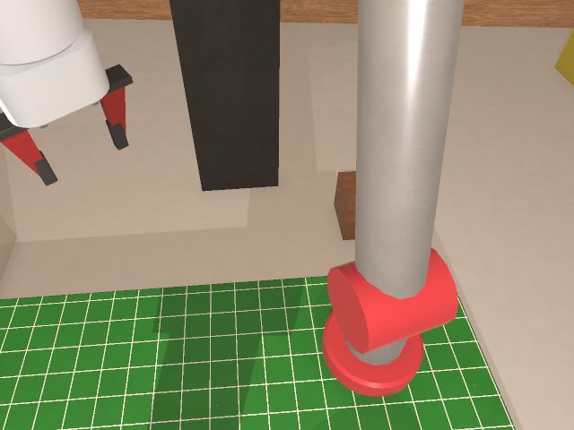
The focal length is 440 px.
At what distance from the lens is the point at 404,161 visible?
1.134ft

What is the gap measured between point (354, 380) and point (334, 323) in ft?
0.235

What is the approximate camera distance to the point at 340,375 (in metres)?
0.526

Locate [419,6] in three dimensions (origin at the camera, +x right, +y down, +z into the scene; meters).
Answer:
(0.083, -0.131, 0.284)

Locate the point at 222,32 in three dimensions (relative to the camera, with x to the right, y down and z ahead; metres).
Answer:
(-0.221, -0.628, 1.511)

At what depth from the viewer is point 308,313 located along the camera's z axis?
60.3cm

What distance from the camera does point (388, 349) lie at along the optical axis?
0.492m

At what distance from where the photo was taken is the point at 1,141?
0.263 m

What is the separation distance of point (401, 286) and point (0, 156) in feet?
7.953

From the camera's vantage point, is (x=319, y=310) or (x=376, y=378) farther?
(x=319, y=310)

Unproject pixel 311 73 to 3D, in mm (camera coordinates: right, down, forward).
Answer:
(152, -878, 2767)

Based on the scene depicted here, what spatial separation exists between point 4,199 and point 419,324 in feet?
7.041

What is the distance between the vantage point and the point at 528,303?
170.9cm

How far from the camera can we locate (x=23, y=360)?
0.546m

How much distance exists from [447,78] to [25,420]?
0.565m

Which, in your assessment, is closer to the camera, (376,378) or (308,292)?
(376,378)

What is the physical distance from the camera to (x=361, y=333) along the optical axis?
1.432 feet

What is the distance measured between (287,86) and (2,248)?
174.8 cm

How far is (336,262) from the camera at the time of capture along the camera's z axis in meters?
1.809

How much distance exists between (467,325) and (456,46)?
40.7 centimetres
